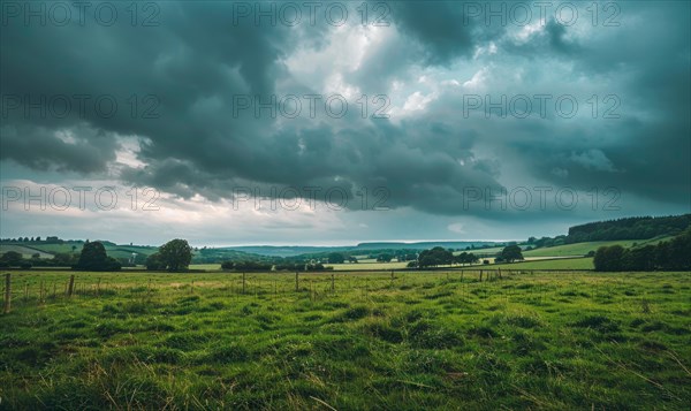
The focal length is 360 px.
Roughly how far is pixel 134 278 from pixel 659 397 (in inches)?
2496

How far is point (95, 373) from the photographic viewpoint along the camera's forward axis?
8.00 meters

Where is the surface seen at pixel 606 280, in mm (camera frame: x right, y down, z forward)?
(29794, 8550, 41219)

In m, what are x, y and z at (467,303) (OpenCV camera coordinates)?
(6.83, 5.51, 20.30)

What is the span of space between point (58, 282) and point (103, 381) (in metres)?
45.5

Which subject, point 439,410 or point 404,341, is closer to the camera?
point 439,410

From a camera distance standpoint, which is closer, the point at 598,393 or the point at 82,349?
the point at 598,393

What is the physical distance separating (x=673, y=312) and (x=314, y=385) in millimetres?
19393

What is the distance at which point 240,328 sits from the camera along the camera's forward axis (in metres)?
13.8

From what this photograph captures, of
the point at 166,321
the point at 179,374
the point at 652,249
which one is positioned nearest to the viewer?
the point at 179,374

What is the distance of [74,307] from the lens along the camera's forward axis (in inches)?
769

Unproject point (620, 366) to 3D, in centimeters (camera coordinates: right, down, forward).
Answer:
(676, 397, 888)

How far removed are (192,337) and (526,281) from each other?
1301 inches

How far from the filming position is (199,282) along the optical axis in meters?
41.7

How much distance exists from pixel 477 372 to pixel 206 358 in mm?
7110

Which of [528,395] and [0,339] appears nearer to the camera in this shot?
[528,395]

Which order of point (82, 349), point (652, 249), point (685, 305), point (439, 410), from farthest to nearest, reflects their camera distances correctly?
point (652, 249)
point (685, 305)
point (82, 349)
point (439, 410)

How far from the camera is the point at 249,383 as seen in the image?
26.5ft

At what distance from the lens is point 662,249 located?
7744 centimetres

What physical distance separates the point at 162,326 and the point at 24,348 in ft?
13.9

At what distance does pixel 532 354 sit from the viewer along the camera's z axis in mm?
10305

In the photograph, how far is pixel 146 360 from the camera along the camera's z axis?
9.44 metres

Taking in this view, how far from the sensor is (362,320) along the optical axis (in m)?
13.9
